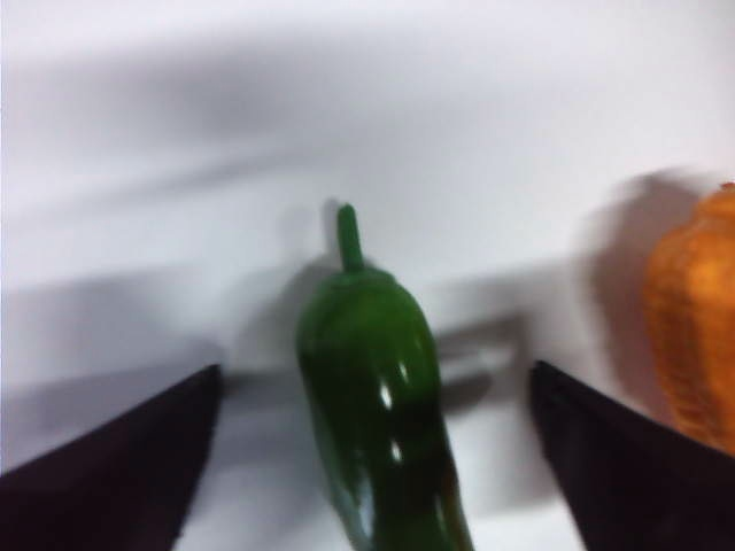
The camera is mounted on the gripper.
Query: If the goal is to get the corn nearer the photo's vertical midline, should I tap its left or right side?
Result: Right
Query: A point further along the ray from the cucumber past the corn lies on which side of the corn, left or right?
Result: Right
